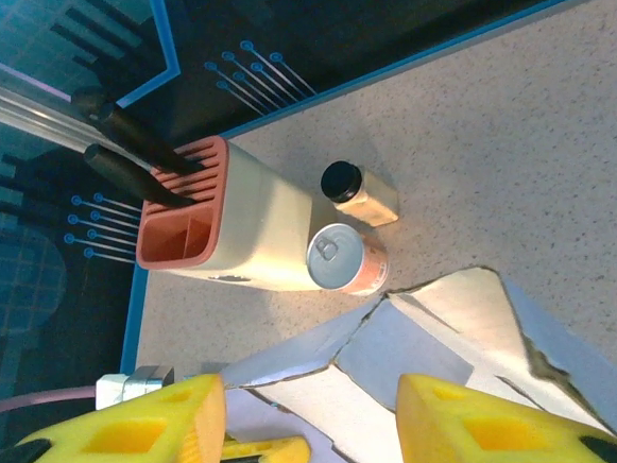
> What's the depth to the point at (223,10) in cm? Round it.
50 centimeters
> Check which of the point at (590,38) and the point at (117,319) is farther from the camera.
the point at (117,319)
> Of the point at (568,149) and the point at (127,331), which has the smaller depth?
the point at (568,149)
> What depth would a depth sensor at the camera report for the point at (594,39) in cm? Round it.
41 centimeters
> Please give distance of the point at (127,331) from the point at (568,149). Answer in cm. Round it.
76 centimeters
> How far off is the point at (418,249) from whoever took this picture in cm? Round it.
47 centimeters
